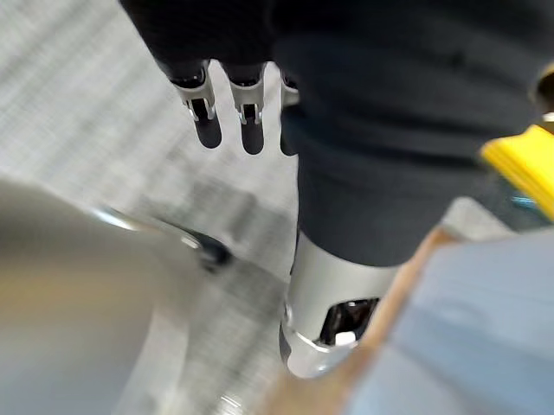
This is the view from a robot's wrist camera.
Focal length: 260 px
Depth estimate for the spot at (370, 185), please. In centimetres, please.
6.8cm
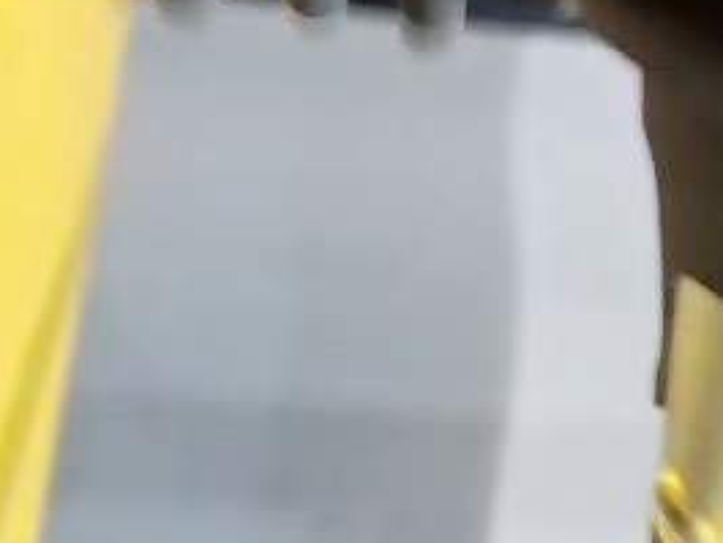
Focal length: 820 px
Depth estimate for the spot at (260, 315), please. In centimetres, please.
65.8cm
